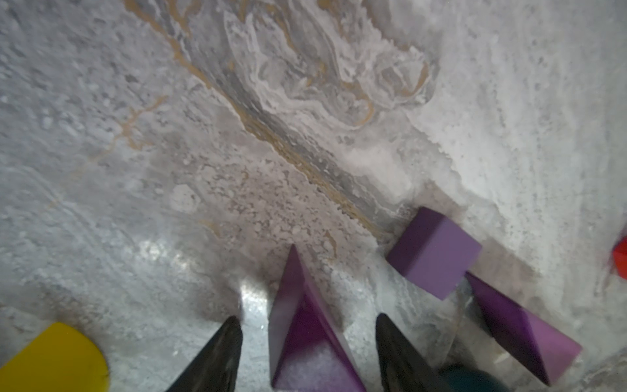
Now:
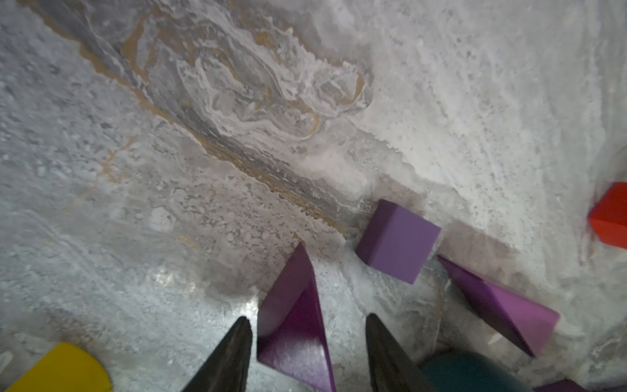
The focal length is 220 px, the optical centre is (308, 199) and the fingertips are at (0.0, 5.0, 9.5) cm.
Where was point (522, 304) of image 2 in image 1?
[552, 335]
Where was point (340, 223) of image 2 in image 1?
[375, 226]
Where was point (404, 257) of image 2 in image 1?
[441, 272]
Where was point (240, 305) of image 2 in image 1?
[258, 301]
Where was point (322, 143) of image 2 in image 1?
[372, 137]
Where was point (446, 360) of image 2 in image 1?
[454, 376]
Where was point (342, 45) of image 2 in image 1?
[413, 27]
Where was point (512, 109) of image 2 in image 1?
[569, 129]
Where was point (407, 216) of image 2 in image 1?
[453, 230]
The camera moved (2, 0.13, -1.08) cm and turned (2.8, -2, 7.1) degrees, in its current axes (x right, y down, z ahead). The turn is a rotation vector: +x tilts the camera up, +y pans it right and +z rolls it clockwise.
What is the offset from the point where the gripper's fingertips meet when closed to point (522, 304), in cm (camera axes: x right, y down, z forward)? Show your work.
In image 1: (552, 335)
Lens distortion: small
Without the rotation = (552, 335) rotated by (-2.8, 2, -7.1) degrees = (595, 322)
Shift in x = 595 − 522 = 73 px
Pixels from centre = 595 − 308 = 287 px
Depth = (focal length × move right − pixels from centre × move ahead) / shift = (220 × 2 − 287 × (-1.08)) / 73 = (440 − (-309.96)) / 73 = 749.96 / 73 = 10.3 cm
Right of the camera ≈ 10.1 cm
Down from the camera ≈ 4.6 cm
Offset = (right, down, depth) − fingertips = (10.1, 4.6, 10.3) − (0.0, 5.0, 9.5) = (10.1, -0.4, 0.8) cm
If I closed now, would that point be between the fingertips? no
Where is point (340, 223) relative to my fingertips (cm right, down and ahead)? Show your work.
In image 1: (375, 226)
Lens distortion: small
Without the rotation = (375, 226) rotated by (-2.8, 2, -7.1) degrees = (387, 228)
Shift in x = 387 − 340 = 47 px
Pixels from centre = 387 − 308 = 79 px
Depth = (focal length × move right − pixels from centre × move ahead) / shift = (220 × 2 − 79 × (-1.08)) / 47 = (440 − (-85.32)) / 47 = 525.32 / 47 = 11.2 cm
Right of the camera = (x − centre x) × depth / focal length = (340 − 308) × 11.2 / 220 = 1.6 cm
Down from the camera = (y − centre y) × depth / focal length = (223 − 199) × 11.2 / 220 = 1.2 cm
Offset = (right, down, depth) − fingertips = (1.6, 1.2, 11.2) − (0.0, 5.0, 9.5) = (1.6, -3.8, 1.7) cm
If I closed now, would that point be between the fingertips? no
